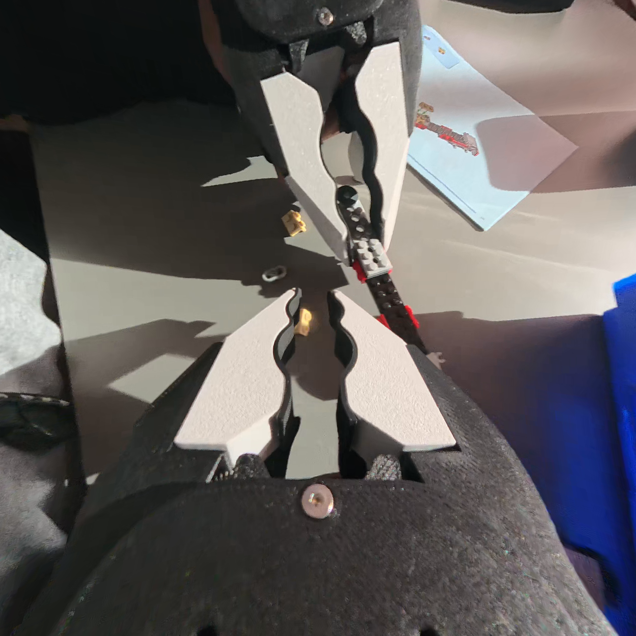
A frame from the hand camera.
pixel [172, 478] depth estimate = 5.7 centimetres
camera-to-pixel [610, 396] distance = 16.9 centimetres
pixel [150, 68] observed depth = 20.5 centimetres
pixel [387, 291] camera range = 16.9 centimetres
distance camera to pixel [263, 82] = 12.5 centimetres
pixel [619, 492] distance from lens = 15.4 centimetres
